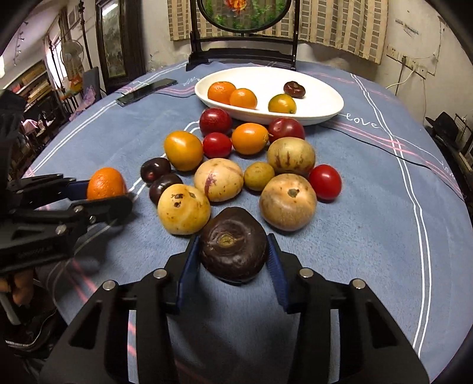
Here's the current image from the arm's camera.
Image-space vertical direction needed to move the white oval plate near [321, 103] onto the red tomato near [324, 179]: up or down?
Down.

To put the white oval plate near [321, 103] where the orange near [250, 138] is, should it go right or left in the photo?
Left.

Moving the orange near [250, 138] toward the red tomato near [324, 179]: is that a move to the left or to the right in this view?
Right.

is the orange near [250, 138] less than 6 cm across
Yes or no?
Yes.

